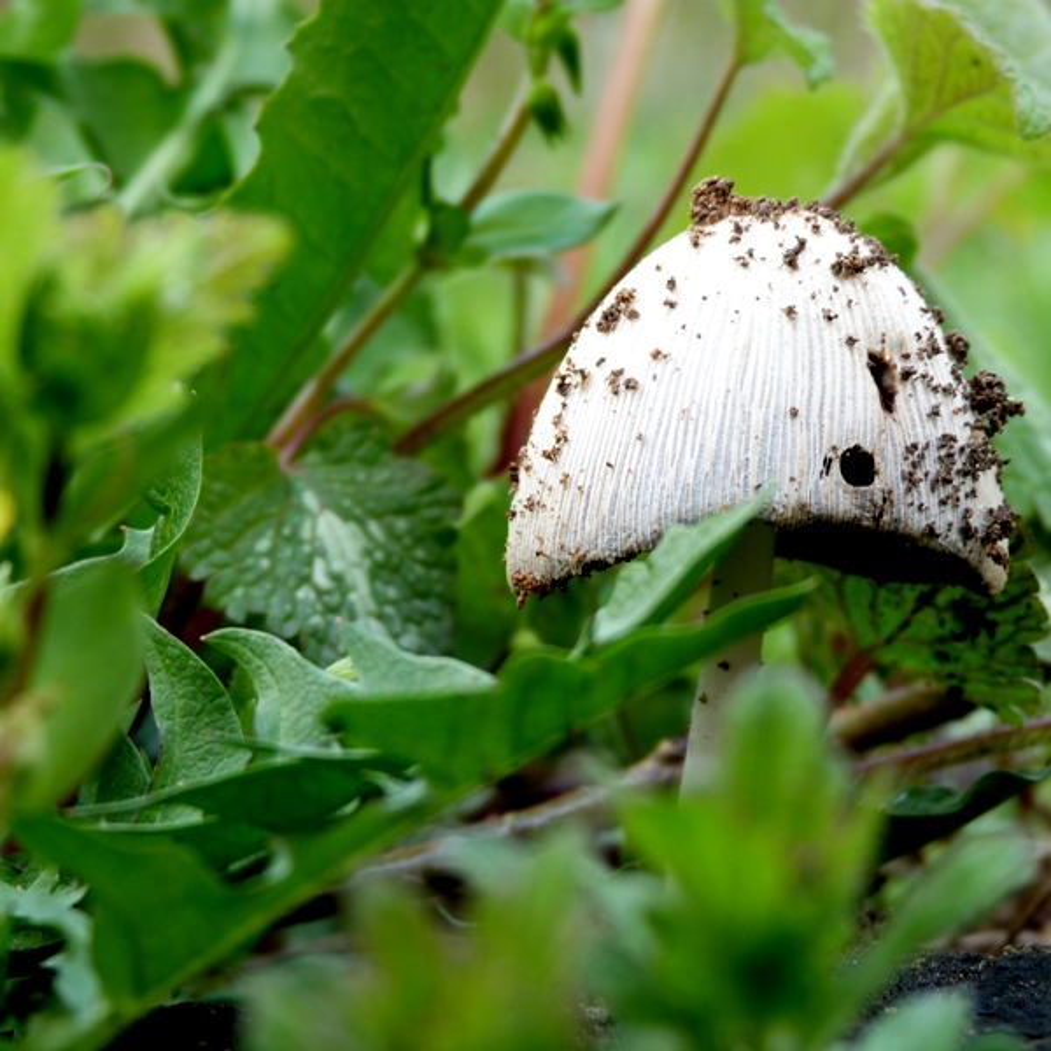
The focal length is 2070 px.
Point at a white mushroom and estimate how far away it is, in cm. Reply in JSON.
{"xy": [766, 410], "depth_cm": 16.0}
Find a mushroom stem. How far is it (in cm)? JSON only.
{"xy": [734, 657], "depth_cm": 17.4}
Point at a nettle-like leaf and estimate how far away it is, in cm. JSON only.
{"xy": [328, 540], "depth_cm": 20.5}
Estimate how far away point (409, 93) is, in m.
0.210
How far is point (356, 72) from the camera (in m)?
0.208
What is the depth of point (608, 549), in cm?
16.1
